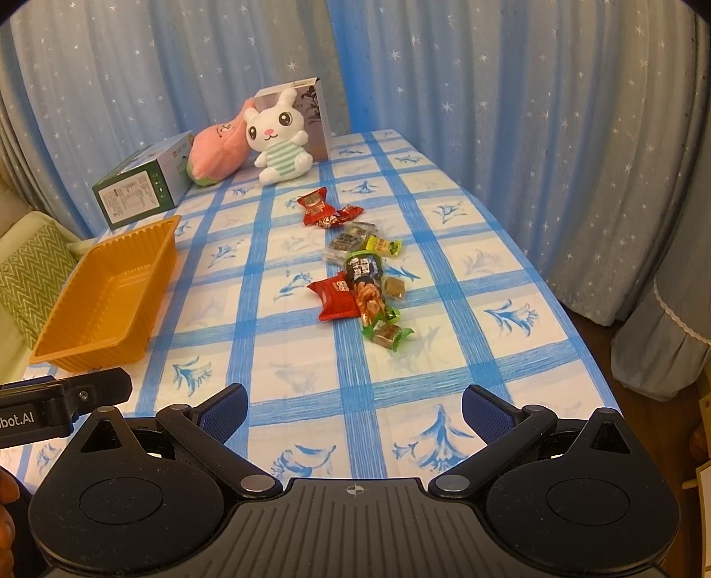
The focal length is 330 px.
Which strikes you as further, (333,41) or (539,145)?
(539,145)

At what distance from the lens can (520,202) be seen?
3.079 ft

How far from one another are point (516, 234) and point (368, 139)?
0.60m

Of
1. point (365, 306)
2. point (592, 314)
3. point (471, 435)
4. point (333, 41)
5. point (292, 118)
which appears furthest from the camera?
point (592, 314)

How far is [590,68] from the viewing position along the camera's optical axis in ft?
1.84

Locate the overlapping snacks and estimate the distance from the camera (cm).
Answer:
(356,279), 37.2 cm

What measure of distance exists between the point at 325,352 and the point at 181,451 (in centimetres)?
26.6

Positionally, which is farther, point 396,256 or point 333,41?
point 333,41

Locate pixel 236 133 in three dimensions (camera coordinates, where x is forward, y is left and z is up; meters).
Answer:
(0.642, 0.265, 0.392)

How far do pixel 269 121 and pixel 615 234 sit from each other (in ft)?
3.82

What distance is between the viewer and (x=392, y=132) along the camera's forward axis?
31.82 inches

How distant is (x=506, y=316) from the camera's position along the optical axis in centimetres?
33.0

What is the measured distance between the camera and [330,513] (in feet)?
0.16

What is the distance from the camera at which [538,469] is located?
2.20 inches

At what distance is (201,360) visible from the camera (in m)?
0.34

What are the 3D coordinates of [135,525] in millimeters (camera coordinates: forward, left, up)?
(38, 37, -37)

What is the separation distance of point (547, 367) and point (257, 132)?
63.0 cm

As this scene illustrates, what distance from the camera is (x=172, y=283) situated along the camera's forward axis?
1.500 ft
